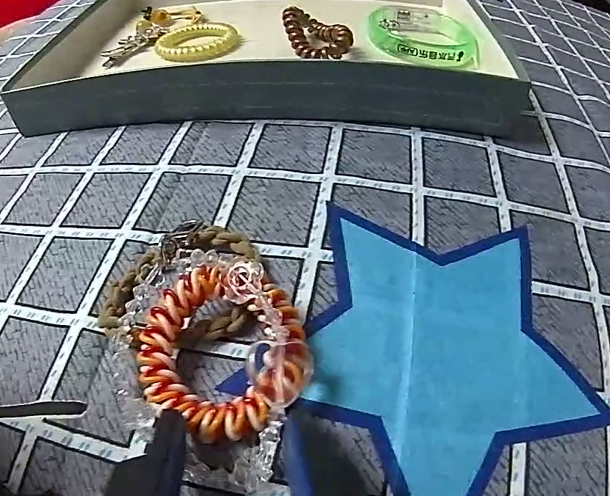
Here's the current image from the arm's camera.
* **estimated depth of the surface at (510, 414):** 126 mm
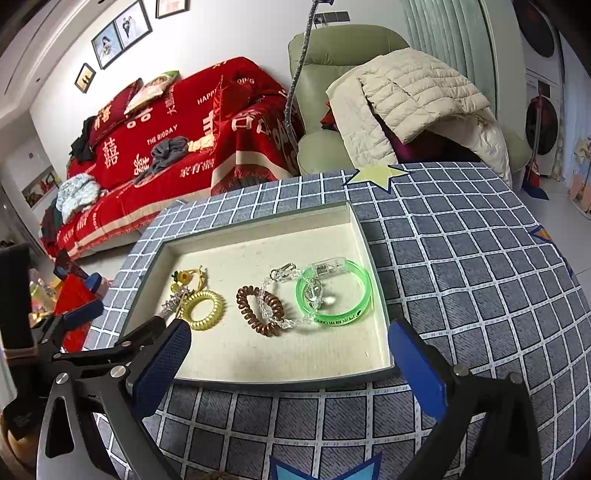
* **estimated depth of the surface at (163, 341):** 81 mm
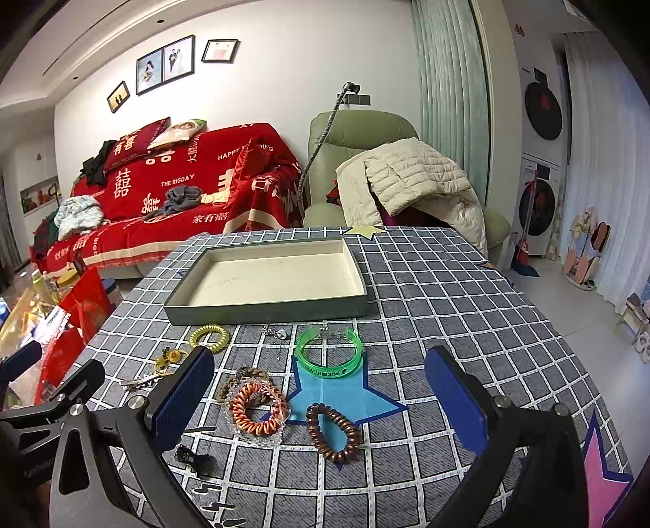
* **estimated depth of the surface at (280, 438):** 186 mm
